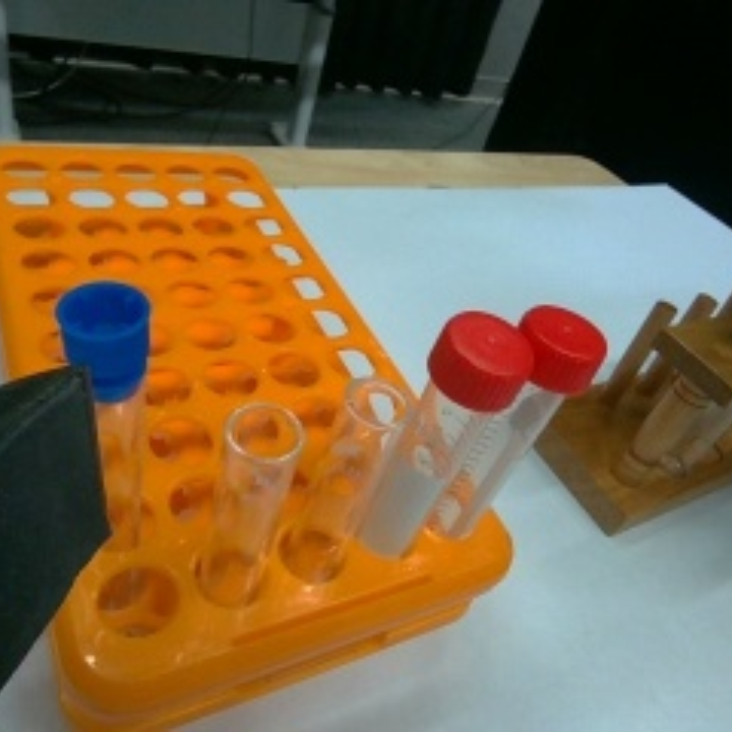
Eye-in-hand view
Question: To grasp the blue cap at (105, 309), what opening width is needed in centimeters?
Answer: About 1.4 centimeters.

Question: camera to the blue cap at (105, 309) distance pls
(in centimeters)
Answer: About 12.4 centimeters.

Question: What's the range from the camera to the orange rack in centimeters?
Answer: About 27.5 centimeters.

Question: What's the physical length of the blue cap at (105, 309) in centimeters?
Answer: About 2.2 centimeters.

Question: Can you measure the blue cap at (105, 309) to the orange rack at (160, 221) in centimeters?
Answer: About 16.4 centimeters.

